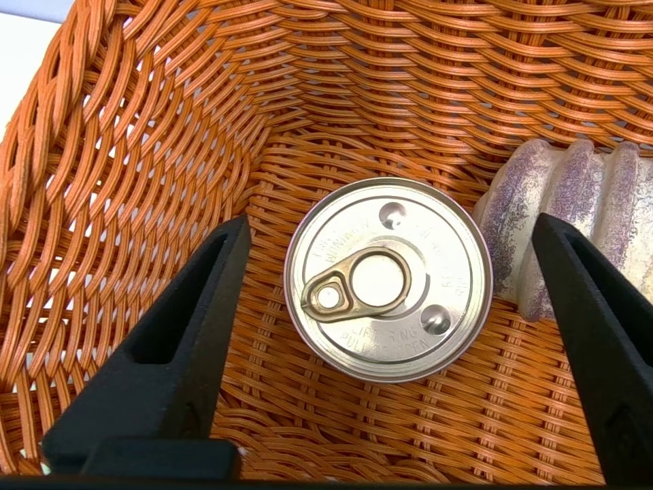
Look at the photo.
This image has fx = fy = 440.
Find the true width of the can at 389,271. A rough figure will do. That'd be about 7 centimetres.
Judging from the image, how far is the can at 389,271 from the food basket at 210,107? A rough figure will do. roughly 9 centimetres
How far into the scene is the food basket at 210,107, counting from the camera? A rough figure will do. Close to 17 centimetres.
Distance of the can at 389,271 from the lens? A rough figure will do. Around 15 centimetres.
